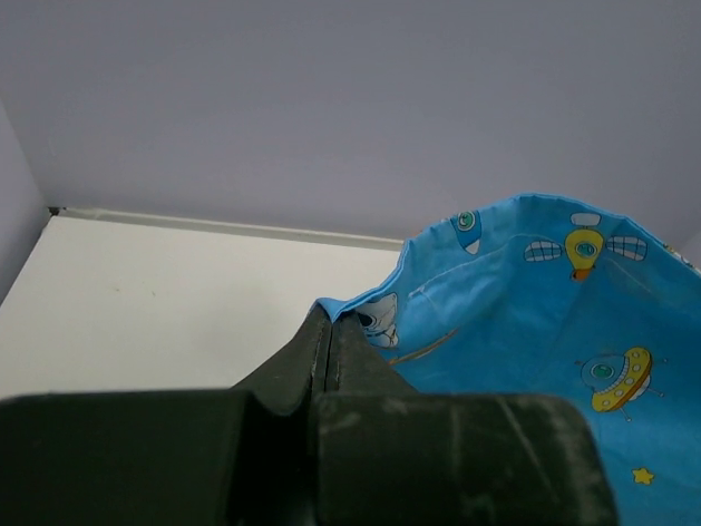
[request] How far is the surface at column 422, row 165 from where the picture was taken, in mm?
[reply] ~686 millimetres
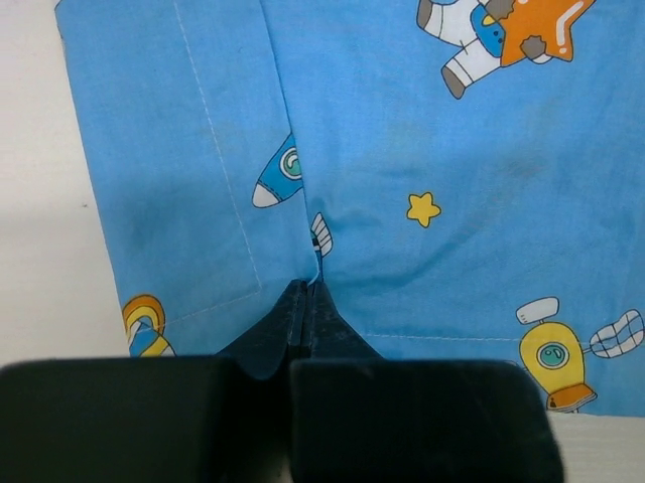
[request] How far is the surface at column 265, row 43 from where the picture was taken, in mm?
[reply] ~138 millimetres
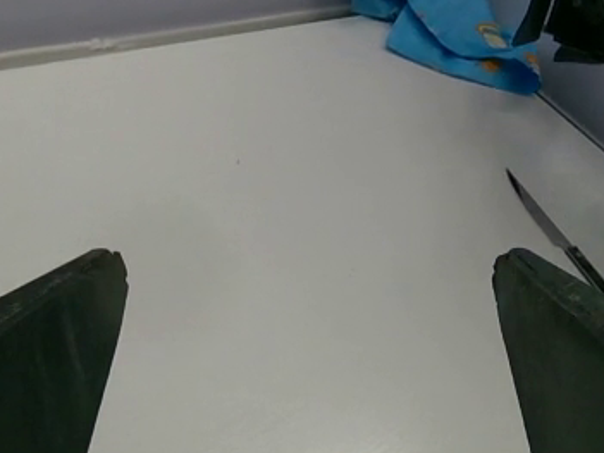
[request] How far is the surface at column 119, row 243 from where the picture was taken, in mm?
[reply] ~547 millimetres
